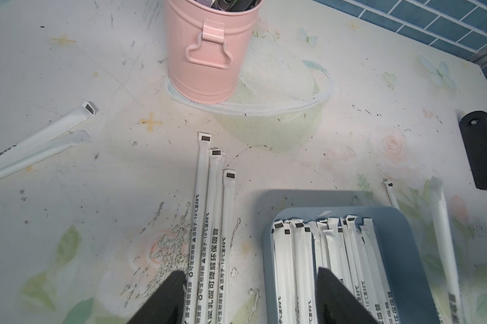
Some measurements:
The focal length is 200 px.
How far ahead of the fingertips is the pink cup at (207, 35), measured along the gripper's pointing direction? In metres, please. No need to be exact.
0.13 metres.

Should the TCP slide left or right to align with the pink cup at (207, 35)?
Left.

